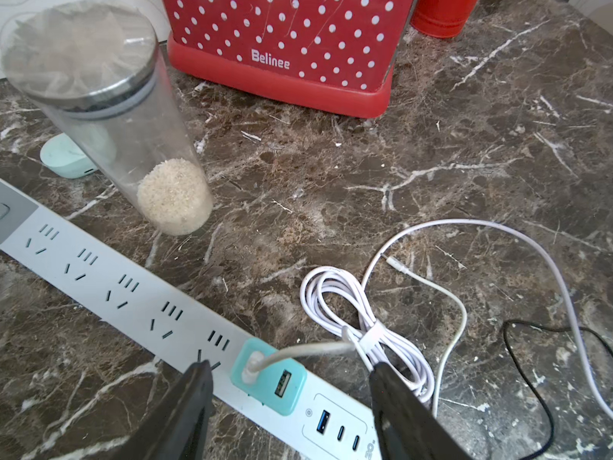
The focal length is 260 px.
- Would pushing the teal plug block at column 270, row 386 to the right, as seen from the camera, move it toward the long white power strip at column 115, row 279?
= no
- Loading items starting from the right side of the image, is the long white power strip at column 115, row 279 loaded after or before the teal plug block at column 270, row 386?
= after
